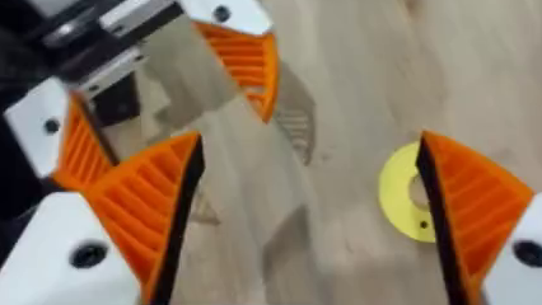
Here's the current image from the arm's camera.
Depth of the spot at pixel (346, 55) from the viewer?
46.0 centimetres
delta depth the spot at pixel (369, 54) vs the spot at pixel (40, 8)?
17.2 centimetres
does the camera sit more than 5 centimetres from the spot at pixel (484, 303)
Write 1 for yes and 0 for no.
1
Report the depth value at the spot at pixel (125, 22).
29.6 centimetres
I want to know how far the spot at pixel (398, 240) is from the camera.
42.0 centimetres
